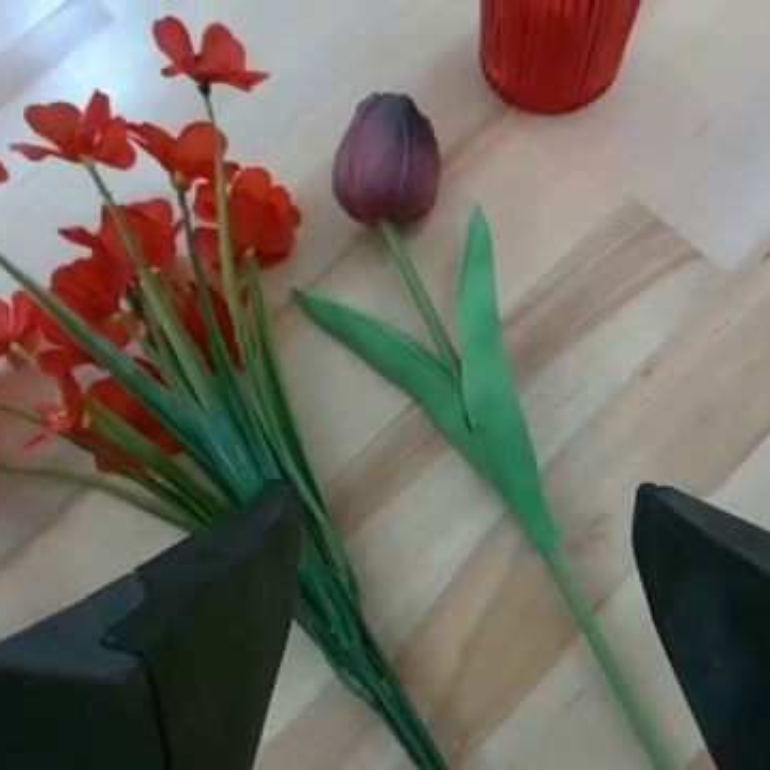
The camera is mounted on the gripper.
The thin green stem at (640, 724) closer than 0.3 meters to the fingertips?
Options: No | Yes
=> Yes
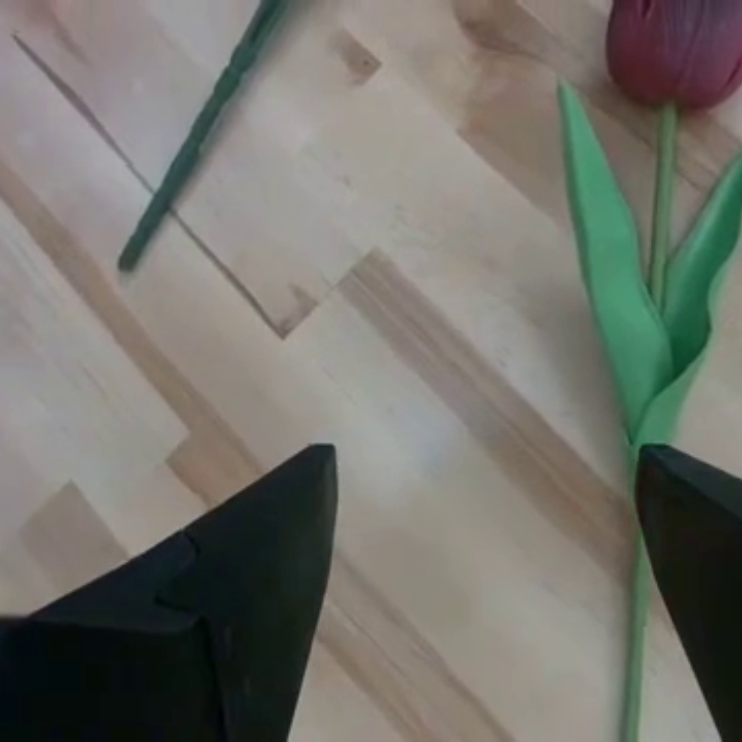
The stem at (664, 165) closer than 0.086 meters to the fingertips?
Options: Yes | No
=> No
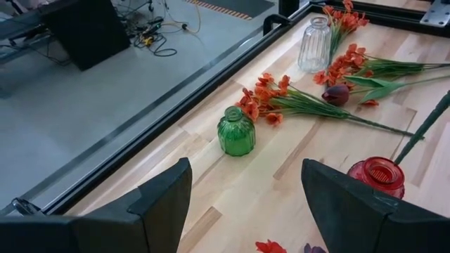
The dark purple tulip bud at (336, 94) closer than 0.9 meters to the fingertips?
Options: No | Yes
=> Yes
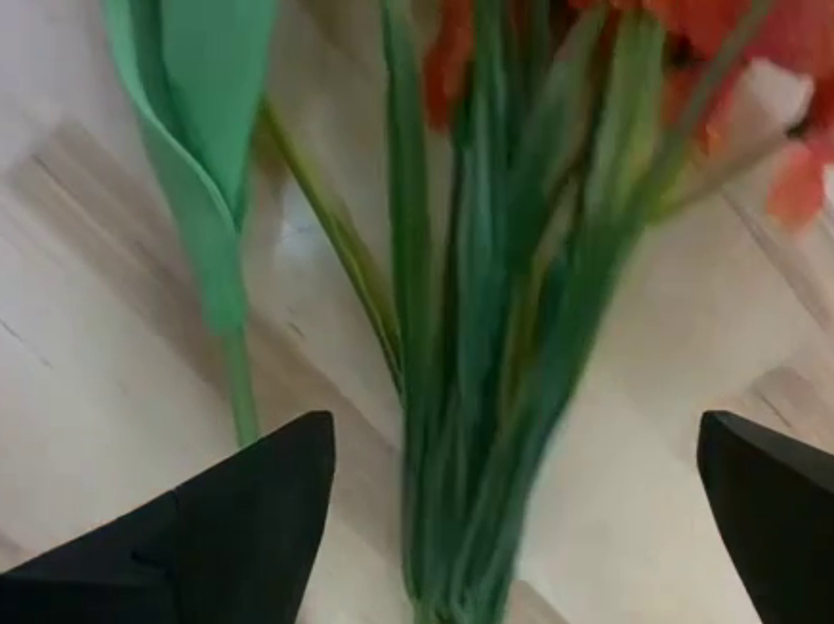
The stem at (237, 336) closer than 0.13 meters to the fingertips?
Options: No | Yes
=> Yes
